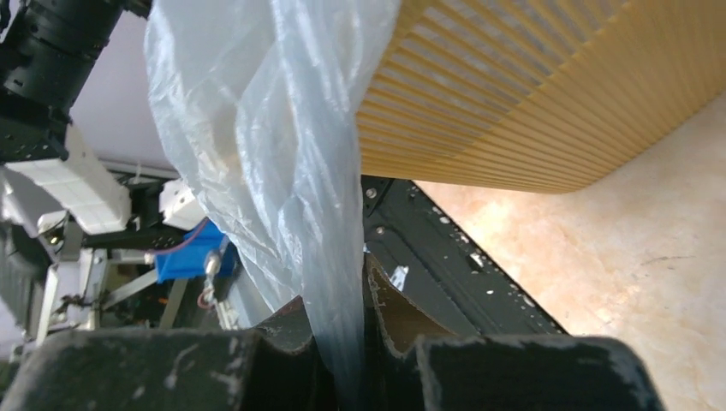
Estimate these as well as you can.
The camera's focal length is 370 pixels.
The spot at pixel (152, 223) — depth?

52.5 centimetres

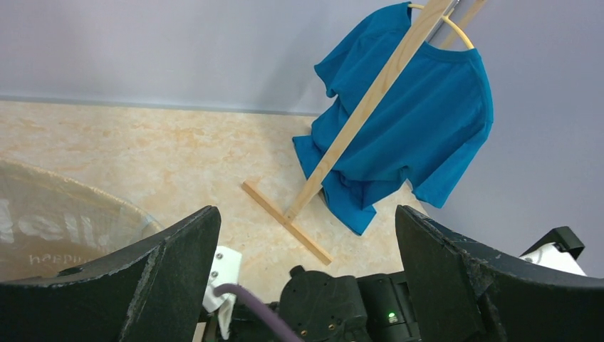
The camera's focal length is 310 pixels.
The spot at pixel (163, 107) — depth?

79.6 centimetres

